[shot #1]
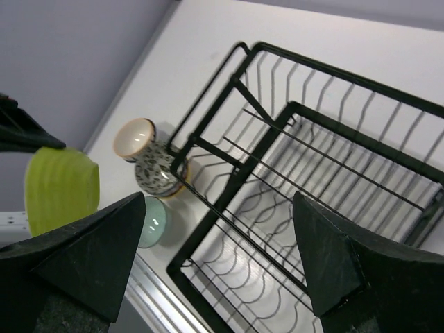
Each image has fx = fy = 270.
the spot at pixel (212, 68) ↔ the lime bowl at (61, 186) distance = 53.5 cm
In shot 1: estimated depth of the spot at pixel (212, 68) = 71.5 cm
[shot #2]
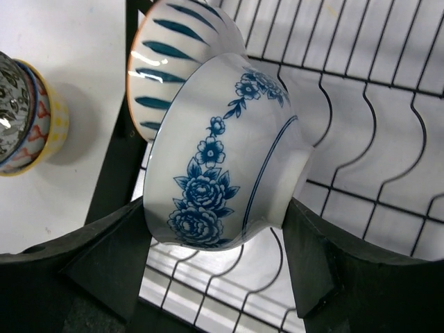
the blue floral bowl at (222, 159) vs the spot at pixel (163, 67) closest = The blue floral bowl at (222, 159)
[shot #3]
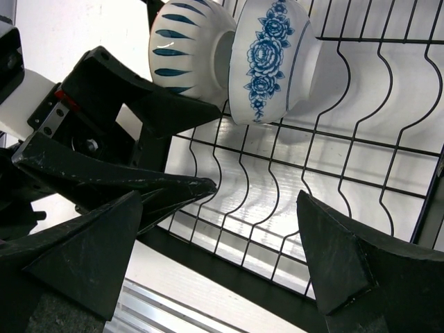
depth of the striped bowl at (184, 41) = 23.3 cm
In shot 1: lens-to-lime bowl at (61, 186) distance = 27.5 cm
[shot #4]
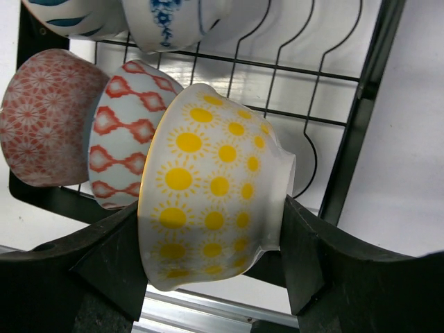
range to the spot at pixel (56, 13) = 19.2 cm
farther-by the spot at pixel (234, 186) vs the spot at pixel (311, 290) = 3.1 cm
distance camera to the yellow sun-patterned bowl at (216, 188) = 11.2 cm
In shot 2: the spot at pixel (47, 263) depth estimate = 6.0 cm
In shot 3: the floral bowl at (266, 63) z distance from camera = 19.7 cm
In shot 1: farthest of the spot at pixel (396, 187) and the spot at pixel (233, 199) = The spot at pixel (233, 199)
